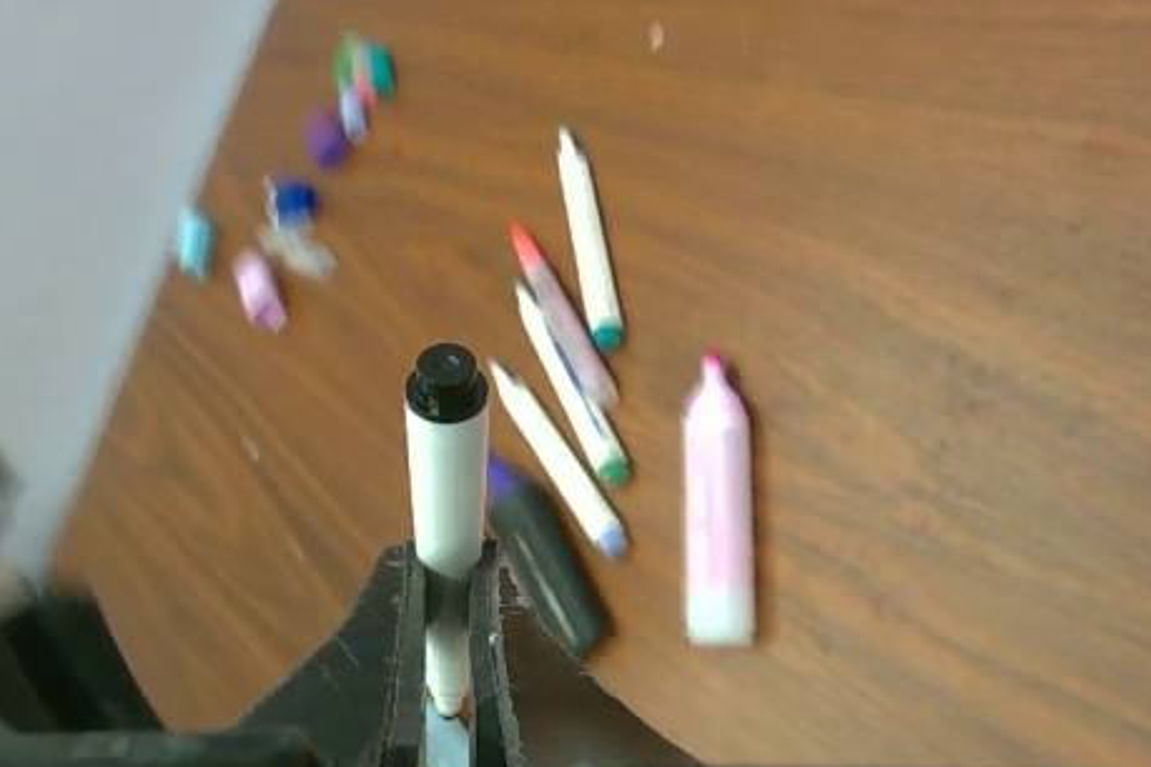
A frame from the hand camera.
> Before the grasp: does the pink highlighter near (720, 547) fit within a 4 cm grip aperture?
yep
